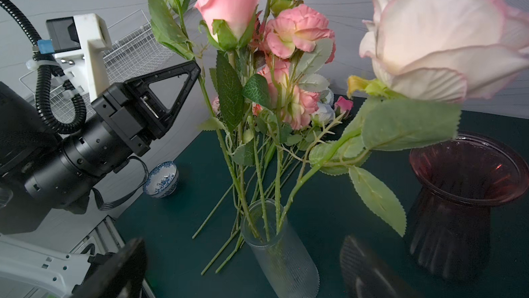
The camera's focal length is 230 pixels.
The side of the gripper that the vase @ x=472, y=174 is on is the right.
In the gripper's forward direction, the gap from the tips to the vase @ x=472, y=174 measures 16.6 cm.
